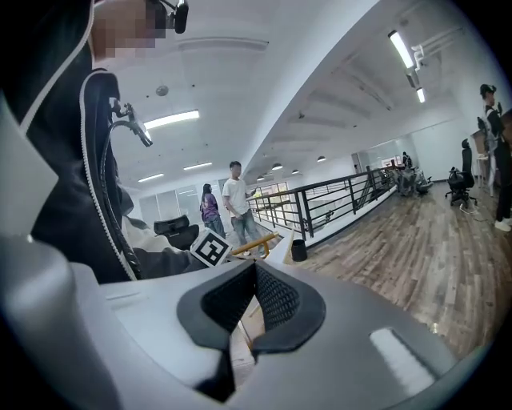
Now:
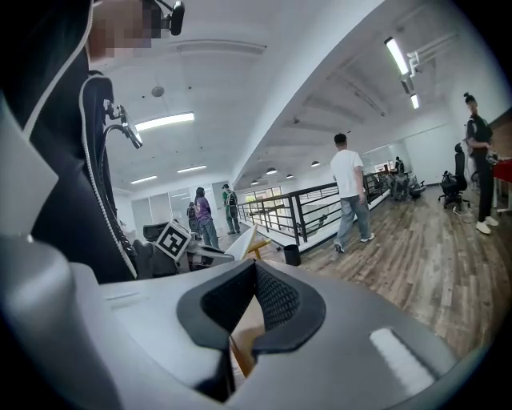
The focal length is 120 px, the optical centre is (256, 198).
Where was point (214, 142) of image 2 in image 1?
[219, 139]
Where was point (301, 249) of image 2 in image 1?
[307, 244]
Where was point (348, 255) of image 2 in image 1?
[354, 251]
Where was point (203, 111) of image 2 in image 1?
[207, 108]
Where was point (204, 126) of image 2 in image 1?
[208, 123]
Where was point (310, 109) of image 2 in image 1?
[315, 103]
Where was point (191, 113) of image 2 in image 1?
[196, 111]
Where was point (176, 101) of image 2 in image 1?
[180, 99]
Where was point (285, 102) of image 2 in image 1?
[289, 97]
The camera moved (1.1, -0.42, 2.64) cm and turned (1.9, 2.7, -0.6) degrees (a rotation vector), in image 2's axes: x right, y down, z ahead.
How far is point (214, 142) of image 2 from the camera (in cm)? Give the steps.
Match in image 1: (219, 139)
Lens distortion: small
Corrected for the turn = (219, 139) rotated by (-1.9, -2.7, 0.6) degrees = (214, 143)
Parallax in y = 143 − 142 = 1 px, too small to triangulate
Depth ≈ 439.2 cm
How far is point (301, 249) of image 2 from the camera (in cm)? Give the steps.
Match in image 1: (307, 244)
Lens distortion: small
Corrected for the turn = (307, 244) rotated by (-1.9, -2.7, 0.6) degrees = (301, 248)
Parallax in y = 248 − 249 = -1 px, too small to triangulate
Depth ≈ 181.6 cm
